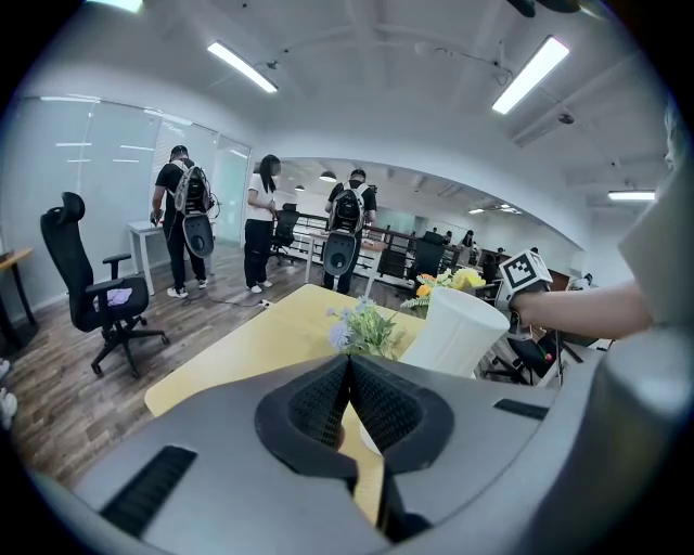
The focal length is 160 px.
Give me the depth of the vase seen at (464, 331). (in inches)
~4.7 inches
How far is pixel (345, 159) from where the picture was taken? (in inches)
~115.5 inches
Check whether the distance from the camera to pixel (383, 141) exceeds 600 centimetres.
nope
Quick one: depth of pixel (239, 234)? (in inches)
~145.9 inches
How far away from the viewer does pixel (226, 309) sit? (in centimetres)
~161.4 centimetres
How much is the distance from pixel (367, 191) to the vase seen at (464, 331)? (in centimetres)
~184.0 centimetres
